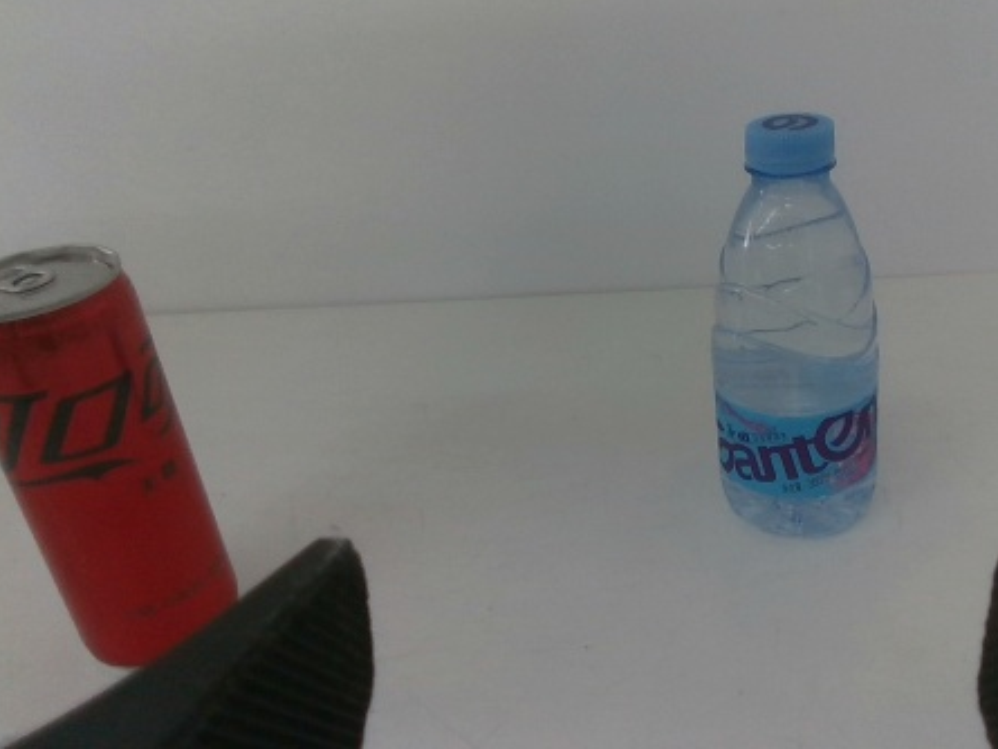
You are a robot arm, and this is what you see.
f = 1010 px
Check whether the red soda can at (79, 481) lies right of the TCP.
No.
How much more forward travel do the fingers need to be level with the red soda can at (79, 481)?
About 19.3 cm.
